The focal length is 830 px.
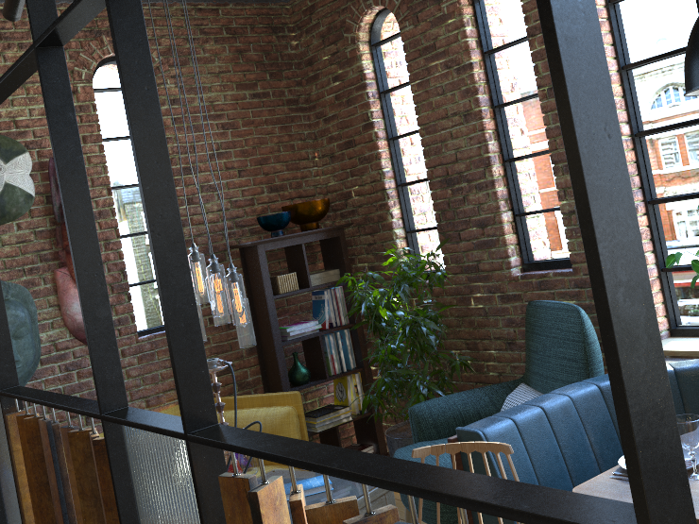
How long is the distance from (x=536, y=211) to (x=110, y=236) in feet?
8.19

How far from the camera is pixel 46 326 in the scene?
4.71m

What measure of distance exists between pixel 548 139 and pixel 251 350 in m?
2.34

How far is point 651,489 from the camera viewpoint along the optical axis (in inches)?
23.3

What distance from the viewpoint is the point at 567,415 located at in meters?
3.42

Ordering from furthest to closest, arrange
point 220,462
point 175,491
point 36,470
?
point 36,470
point 175,491
point 220,462

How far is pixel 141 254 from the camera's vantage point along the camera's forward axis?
17.1 ft

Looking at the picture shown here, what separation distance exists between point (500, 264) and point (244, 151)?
1.92 metres

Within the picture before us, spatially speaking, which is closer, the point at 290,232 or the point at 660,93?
the point at 660,93

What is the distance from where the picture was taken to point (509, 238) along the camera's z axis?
15.4 ft

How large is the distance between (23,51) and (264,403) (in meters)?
2.53

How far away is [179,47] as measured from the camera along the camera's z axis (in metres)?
5.34

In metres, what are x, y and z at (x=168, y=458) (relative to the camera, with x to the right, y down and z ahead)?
(-0.29, 0.31, 1.32)

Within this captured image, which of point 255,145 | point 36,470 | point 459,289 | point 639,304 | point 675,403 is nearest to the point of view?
point 639,304

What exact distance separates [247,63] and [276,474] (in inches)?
112

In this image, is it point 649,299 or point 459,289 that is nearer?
point 649,299

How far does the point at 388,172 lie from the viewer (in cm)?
543

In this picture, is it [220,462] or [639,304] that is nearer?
[639,304]

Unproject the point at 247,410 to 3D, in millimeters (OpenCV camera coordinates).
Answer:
(-609, 879, 4976)

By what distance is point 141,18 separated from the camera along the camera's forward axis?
1170mm

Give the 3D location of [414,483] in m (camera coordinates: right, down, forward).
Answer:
(0.06, 0.21, 0.79)

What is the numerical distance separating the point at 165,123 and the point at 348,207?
1.37 m

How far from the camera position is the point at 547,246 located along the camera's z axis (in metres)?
4.64
